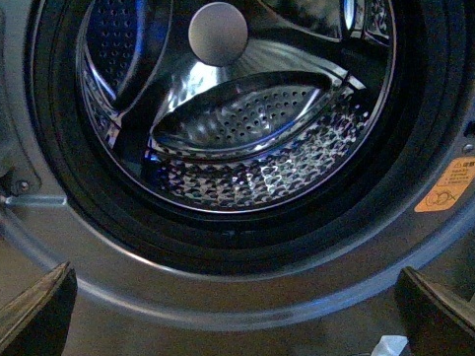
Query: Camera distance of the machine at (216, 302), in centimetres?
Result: The camera is 45.9 centimetres from the machine at (216, 302).
